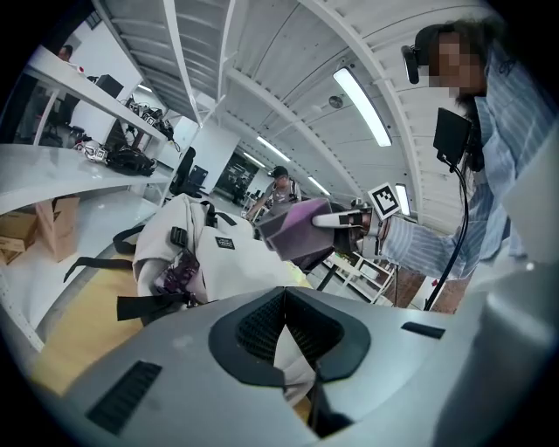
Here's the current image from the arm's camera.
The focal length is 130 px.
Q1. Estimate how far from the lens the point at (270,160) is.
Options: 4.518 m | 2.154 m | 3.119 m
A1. 4.518 m

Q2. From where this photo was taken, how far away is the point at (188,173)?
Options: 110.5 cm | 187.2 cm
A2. 187.2 cm

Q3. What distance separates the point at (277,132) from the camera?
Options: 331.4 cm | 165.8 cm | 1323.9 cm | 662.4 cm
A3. 331.4 cm

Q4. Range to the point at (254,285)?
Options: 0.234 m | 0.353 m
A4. 0.234 m

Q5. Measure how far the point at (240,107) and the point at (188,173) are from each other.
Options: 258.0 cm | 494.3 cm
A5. 258.0 cm

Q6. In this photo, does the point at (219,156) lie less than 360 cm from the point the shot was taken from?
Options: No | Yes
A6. No

